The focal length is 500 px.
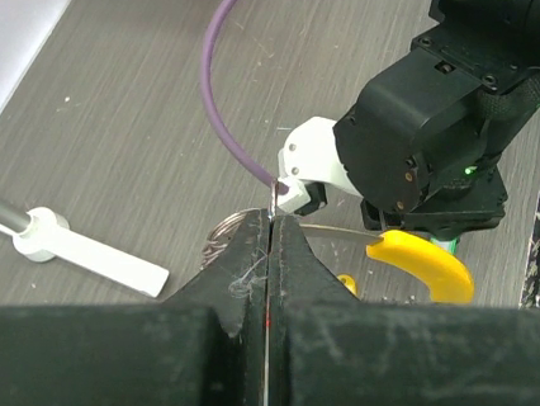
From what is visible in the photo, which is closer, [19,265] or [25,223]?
[25,223]

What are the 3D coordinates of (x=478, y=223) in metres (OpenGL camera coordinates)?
(0.146, -0.014, -0.348)

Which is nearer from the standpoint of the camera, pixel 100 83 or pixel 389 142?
pixel 389 142

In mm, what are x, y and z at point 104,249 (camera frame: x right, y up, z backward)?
(-176, -49, -536)

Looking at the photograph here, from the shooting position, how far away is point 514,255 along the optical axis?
0.434m

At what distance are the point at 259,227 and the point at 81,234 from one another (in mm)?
502

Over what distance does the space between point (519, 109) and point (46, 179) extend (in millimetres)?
569

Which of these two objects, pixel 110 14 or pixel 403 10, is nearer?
pixel 403 10

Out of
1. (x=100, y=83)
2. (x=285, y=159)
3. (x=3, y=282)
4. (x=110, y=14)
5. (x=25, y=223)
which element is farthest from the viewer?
(x=110, y=14)

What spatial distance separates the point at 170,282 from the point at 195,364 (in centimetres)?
50.0

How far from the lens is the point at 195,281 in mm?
95

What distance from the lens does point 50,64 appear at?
71.8cm

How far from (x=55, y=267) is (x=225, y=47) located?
0.335m

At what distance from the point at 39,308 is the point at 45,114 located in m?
0.717

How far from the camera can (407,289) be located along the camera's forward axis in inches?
17.71

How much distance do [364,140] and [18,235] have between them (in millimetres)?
460

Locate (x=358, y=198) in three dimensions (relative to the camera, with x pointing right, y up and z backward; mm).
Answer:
(88, 5, -498)

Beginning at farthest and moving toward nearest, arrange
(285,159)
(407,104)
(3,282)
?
(3,282) > (285,159) > (407,104)

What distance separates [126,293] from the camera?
0.533 meters

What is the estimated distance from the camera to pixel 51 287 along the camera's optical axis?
1.849 ft

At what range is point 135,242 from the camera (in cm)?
55.5

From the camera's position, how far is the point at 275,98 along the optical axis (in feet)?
1.883

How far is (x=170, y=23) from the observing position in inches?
26.63
